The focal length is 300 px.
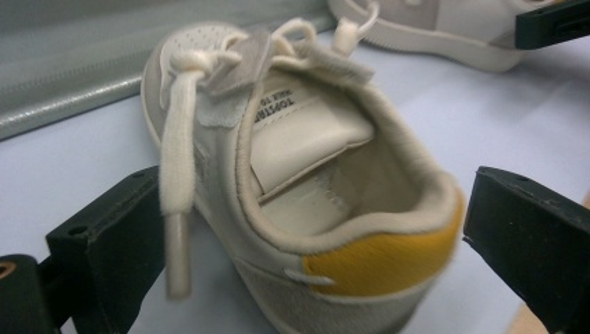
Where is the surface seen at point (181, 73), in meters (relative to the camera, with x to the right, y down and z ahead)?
(-0.025, -0.021, 0.065)

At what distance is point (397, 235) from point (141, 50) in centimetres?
18.1

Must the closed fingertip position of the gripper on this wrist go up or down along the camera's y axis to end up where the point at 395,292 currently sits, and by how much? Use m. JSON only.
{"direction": "down", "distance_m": 0.021}

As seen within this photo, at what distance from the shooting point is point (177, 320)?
10.5 cm

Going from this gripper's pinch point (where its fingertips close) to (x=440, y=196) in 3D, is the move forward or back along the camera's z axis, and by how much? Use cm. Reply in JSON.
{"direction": "back", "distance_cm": 4.1}

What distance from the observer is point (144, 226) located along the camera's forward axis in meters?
0.071

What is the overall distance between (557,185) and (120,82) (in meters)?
0.251

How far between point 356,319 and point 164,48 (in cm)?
13.2

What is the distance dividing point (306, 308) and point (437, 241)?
3.5 centimetres

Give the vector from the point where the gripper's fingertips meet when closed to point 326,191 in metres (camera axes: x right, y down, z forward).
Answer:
(0.003, 0.002, 0.011)

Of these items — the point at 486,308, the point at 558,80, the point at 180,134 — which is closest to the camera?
the point at 180,134

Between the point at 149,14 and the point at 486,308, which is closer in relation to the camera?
the point at 486,308

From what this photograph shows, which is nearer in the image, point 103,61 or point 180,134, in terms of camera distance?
point 180,134

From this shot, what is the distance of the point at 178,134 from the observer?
0.063 meters

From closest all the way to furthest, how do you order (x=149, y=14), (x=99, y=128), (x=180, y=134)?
1. (x=180, y=134)
2. (x=99, y=128)
3. (x=149, y=14)

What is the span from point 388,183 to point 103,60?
0.167 m

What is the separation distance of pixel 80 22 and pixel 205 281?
0.590ft

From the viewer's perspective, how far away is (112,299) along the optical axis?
6.0cm

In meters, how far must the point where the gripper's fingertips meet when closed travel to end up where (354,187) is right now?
0.016

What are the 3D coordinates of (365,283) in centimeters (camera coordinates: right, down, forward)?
(1.5, 2.5, 6.6)

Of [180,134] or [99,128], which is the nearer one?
[180,134]

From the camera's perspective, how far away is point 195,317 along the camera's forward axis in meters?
0.106

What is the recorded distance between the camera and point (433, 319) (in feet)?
0.389

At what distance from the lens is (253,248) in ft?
0.237

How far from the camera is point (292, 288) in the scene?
0.072 metres

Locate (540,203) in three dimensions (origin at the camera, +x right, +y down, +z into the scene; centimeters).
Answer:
(5.5, 0.8, 6.8)

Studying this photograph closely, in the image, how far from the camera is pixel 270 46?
76 millimetres
